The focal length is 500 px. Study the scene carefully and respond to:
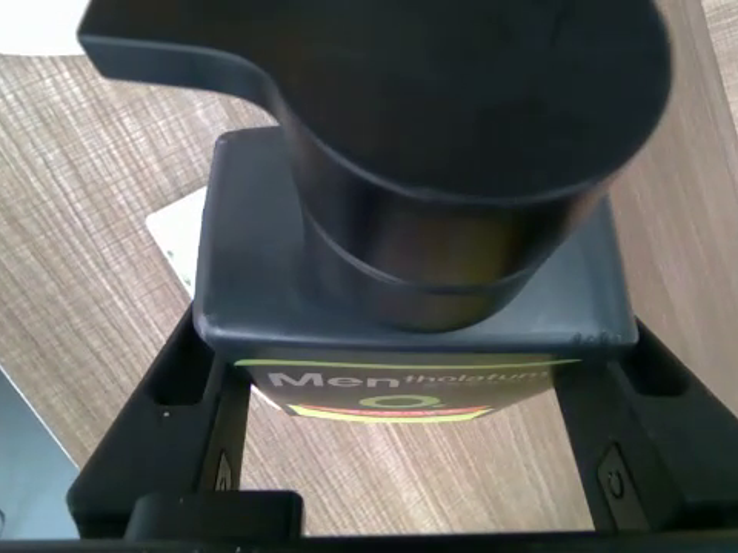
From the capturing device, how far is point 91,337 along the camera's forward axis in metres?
0.216

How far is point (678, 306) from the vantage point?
1.173 ft

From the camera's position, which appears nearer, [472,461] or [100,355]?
[100,355]

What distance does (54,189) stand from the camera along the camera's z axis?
7.99 inches

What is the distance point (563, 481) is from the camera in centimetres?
35.5

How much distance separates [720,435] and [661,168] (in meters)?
0.306

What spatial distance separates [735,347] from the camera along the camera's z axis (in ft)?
1.284

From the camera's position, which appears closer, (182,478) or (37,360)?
(182,478)

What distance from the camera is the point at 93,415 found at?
8.63 inches

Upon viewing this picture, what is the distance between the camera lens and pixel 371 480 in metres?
0.290

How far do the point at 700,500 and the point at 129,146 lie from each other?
0.226 meters

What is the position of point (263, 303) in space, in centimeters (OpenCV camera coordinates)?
(-1.6, 0.4, 7.6)

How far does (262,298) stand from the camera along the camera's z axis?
0.076 m

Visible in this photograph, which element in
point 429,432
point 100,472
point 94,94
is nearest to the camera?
point 100,472

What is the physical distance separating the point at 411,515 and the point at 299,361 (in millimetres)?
260

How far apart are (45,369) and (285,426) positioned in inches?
4.57

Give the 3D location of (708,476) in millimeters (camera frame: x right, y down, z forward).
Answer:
(46, 27, 69)
